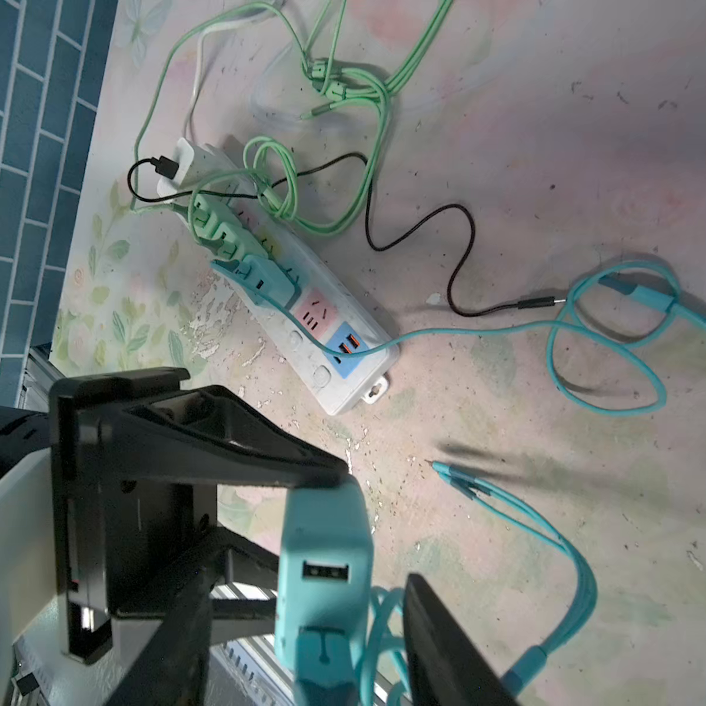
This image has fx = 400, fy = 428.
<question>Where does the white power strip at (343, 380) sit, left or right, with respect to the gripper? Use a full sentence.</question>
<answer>To line up with the white power strip at (343, 380), the gripper must shift right.</answer>
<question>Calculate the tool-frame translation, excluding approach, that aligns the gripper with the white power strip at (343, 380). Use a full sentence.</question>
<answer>Aligning the claw with the white power strip at (343, 380) in gripper coordinates takes 41 mm right and 74 mm down.</answer>
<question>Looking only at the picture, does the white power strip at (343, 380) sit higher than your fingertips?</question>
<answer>Yep.</answer>
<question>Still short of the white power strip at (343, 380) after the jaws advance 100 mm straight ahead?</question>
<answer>yep</answer>
